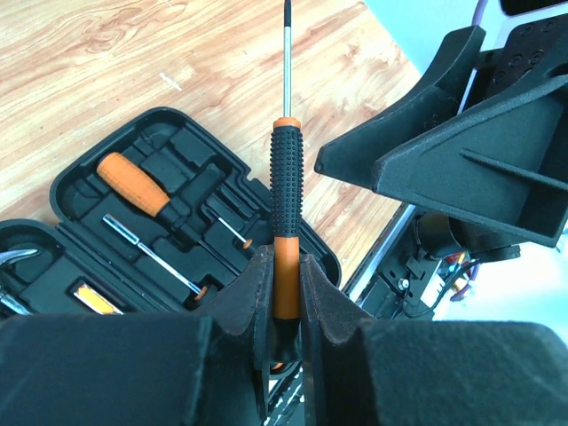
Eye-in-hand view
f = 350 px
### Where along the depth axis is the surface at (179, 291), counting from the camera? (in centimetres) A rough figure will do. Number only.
29

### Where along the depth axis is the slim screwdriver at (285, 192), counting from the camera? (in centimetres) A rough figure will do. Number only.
13

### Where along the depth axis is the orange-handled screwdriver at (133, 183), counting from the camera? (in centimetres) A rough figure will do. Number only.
29

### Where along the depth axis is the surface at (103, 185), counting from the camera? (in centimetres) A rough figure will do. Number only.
30

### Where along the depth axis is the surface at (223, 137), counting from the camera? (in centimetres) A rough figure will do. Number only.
38

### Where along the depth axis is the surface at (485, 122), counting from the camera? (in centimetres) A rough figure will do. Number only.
12

